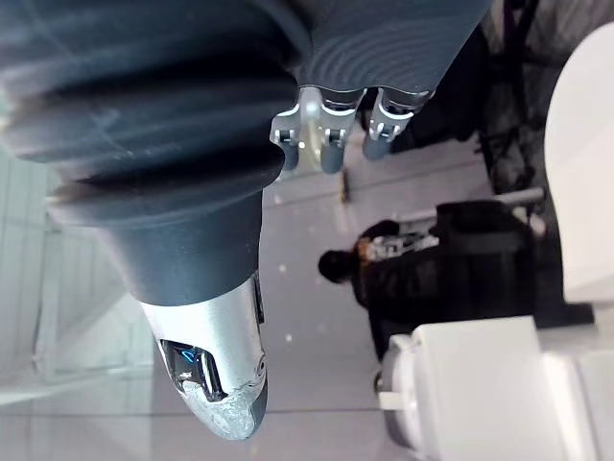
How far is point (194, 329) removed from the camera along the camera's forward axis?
0.09 metres

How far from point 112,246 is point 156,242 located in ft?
0.04

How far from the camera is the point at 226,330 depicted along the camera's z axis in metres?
0.09

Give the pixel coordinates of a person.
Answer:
[403,279]

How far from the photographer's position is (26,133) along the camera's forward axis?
44mm

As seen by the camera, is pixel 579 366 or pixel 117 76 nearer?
pixel 117 76

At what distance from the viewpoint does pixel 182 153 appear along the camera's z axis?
0.05 m

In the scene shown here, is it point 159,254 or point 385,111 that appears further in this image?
point 385,111

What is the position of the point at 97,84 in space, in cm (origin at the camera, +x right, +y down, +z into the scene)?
(-3.0, -2.3, 4.3)

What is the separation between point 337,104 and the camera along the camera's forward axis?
119 millimetres

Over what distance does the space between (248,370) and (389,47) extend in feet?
0.36

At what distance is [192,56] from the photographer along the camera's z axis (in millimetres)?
45

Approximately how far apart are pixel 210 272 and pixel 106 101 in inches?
1.79

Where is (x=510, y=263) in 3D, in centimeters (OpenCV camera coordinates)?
(60.3, 6.6, 83.3)

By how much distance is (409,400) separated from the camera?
0.39 m

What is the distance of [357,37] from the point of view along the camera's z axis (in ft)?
0.20

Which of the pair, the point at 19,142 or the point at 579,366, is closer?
the point at 19,142

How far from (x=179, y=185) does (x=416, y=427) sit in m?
0.44
